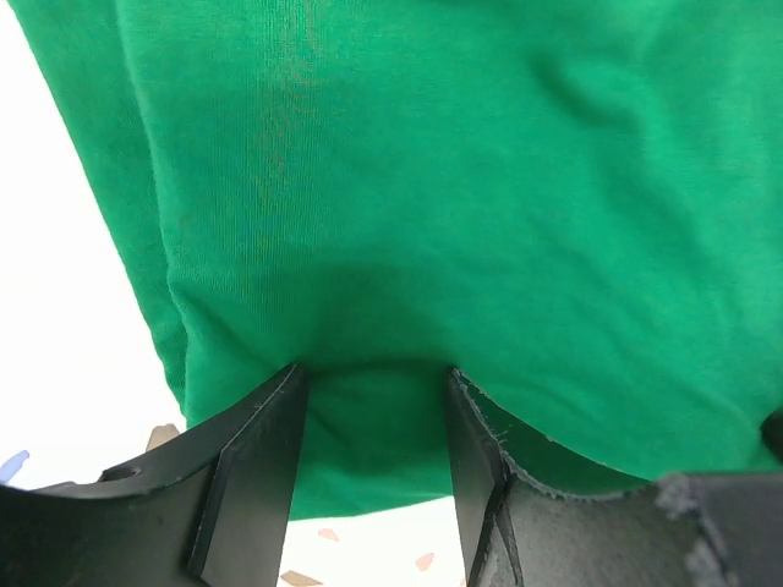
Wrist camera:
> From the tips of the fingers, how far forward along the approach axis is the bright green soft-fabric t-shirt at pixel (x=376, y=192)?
3.0 cm
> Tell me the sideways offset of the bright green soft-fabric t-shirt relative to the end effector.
right: 0.2 cm
